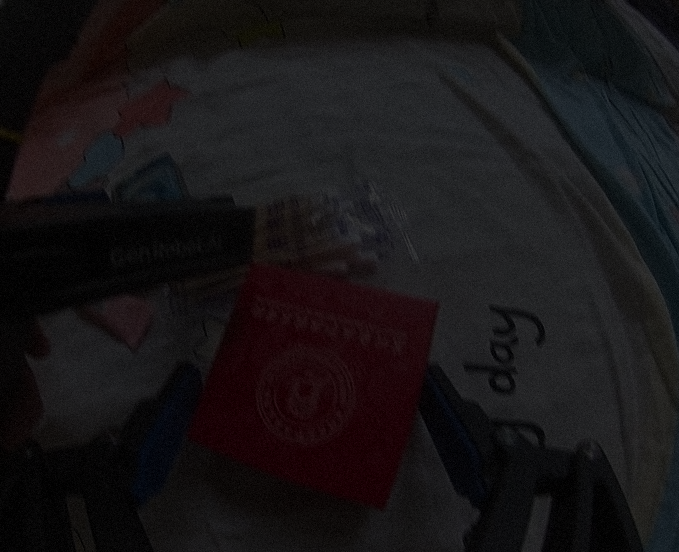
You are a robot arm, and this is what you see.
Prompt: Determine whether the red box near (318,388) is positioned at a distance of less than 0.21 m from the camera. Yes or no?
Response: yes

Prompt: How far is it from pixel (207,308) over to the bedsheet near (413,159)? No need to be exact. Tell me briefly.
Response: About 0.14 m, straight-line.

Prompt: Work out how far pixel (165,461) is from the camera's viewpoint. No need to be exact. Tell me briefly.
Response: About 0.07 m.

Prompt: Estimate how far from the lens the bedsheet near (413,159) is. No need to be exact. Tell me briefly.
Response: About 0.18 m.

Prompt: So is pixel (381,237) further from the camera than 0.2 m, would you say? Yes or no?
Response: no

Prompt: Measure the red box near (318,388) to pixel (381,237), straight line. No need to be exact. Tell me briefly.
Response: Somewhere around 0.08 m.

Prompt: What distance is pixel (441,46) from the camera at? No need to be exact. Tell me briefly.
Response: Looks like 0.26 m.

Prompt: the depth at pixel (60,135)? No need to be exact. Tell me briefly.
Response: Roughly 0.23 m.

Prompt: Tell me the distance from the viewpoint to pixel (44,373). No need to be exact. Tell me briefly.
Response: Looks like 0.13 m.

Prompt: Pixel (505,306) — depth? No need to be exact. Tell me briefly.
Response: I'd estimate 0.14 m.

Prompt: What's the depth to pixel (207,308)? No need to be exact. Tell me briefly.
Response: I'd say 0.14 m.

